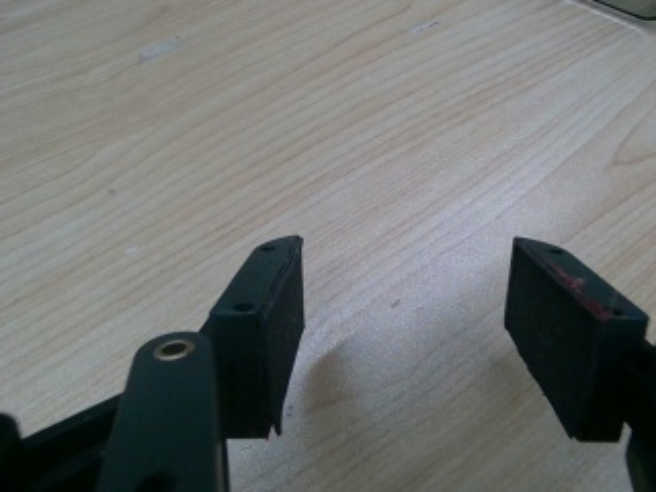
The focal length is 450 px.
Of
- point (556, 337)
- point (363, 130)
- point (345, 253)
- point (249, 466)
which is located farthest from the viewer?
point (363, 130)

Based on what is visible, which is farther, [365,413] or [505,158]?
[505,158]

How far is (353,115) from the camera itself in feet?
0.560

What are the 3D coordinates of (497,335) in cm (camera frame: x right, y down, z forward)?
(4.5, 2.4, 11.4)

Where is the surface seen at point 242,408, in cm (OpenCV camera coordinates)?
(-1.4, 2.7, 7.4)

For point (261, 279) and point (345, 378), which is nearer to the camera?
point (261, 279)

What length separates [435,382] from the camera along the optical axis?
0.110 metres

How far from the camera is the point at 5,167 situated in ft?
0.597

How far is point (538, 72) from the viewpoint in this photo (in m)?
0.170

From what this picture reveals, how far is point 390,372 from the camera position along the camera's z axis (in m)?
0.113

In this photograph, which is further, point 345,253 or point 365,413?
point 345,253

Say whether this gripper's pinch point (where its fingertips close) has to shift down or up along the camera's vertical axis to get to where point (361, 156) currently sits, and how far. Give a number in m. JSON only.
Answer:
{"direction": "up", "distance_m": 0.039}

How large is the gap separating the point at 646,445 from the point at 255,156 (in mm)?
142

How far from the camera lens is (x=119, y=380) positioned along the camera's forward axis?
123 millimetres

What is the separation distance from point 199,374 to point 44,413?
8.6 centimetres

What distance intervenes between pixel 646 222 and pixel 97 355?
0.163 metres

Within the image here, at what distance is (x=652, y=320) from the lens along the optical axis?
109 millimetres

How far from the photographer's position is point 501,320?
11.6 centimetres

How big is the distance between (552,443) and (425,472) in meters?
0.030

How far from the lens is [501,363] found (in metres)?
0.109

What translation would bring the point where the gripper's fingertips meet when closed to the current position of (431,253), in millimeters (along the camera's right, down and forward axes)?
(12, -5, 19)

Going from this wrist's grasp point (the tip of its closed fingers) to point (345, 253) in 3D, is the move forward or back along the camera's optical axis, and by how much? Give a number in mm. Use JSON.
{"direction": "forward", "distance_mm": 23}

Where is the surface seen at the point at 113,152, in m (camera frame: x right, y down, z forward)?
(-0.082, -0.036, 0.178)

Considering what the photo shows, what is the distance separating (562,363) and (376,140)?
108mm

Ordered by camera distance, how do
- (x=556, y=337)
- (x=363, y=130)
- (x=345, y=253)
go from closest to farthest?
(x=556, y=337) → (x=345, y=253) → (x=363, y=130)

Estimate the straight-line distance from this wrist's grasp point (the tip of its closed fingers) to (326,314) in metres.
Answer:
0.025
